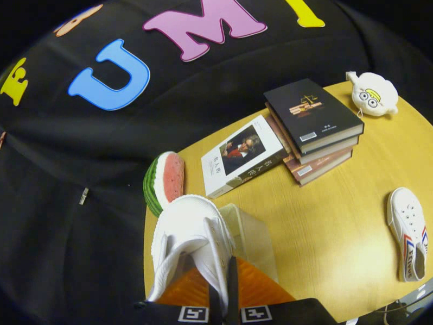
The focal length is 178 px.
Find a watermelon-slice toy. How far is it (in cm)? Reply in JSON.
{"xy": [165, 183], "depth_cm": 51.4}
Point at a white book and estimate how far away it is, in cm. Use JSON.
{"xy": [242, 156], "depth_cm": 46.8}
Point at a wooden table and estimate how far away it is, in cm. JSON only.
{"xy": [334, 225], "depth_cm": 33.0}
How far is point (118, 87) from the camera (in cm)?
46.8
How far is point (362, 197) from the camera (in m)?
0.312
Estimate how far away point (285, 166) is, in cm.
45.3
